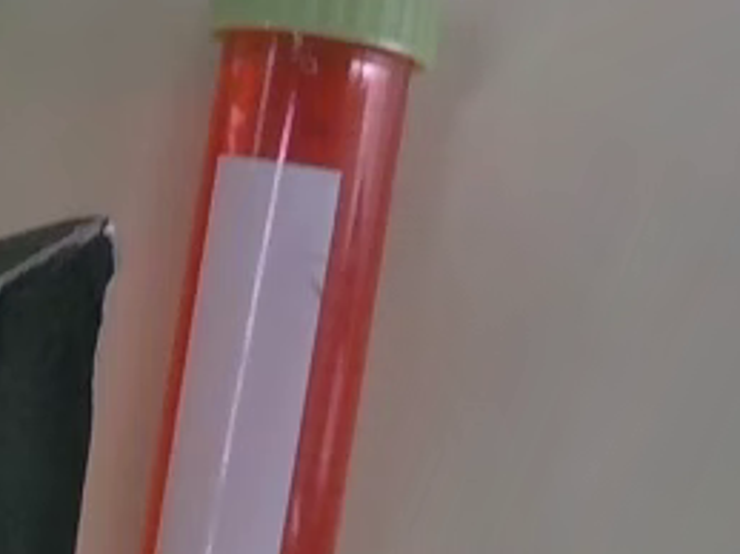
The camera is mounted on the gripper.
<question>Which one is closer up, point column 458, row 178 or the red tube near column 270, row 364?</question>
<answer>the red tube near column 270, row 364</answer>
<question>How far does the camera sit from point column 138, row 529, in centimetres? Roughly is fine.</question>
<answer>19 centimetres</answer>
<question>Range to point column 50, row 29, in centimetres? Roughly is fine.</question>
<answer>18 centimetres</answer>
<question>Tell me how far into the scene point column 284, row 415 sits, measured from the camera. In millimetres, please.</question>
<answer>169 millimetres</answer>
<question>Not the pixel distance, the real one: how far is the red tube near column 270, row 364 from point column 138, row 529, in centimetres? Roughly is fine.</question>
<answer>4 centimetres</answer>
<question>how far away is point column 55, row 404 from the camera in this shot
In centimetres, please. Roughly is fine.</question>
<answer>9 centimetres</answer>
